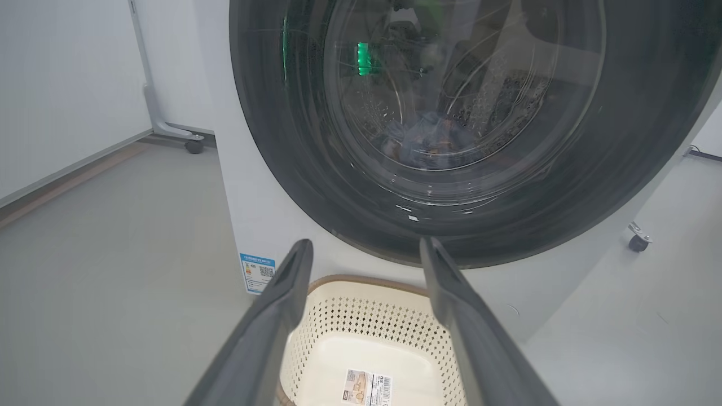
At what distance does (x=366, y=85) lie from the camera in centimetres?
32.4

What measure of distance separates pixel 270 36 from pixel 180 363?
0.509 meters

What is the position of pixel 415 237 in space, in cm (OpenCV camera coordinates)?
(7.1, 5.3, 35.8)

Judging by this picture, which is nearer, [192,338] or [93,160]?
[192,338]

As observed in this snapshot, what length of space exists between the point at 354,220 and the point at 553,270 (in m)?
0.304

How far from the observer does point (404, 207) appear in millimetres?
358

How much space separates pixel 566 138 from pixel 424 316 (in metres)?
0.332

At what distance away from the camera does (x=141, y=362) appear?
1.409 ft

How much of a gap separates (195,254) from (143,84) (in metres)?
0.723

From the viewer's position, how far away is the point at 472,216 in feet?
1.127

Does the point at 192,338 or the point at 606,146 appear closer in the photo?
the point at 606,146

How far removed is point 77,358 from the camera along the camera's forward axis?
41.8 centimetres

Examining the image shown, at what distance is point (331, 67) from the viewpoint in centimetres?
30.2

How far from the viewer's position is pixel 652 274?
76.1 centimetres

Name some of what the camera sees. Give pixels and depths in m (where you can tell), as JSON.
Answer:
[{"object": "black caster", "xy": [195, 147], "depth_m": 1.032}, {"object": "grey frame leg", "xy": [152, 104], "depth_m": 0.975}, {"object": "white wall", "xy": [57, 84]}]

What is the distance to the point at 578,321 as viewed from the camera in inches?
23.64

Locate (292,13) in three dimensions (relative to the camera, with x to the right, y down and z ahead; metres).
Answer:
(-0.066, -0.178, 0.261)

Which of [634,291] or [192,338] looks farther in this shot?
[634,291]
